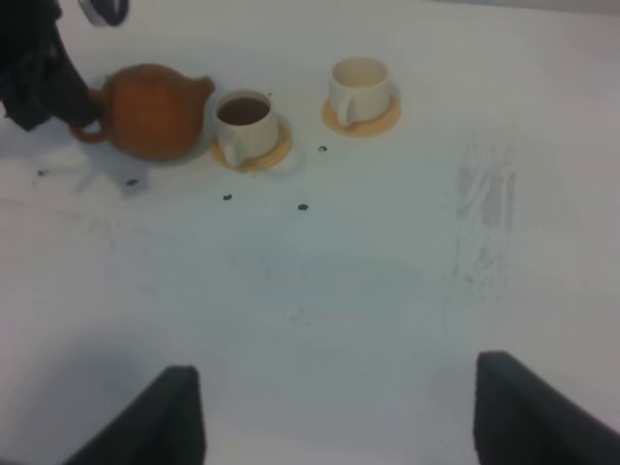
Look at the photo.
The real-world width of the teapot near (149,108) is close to 8.5 centimetres.
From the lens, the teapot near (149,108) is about 47.5 centimetres away.
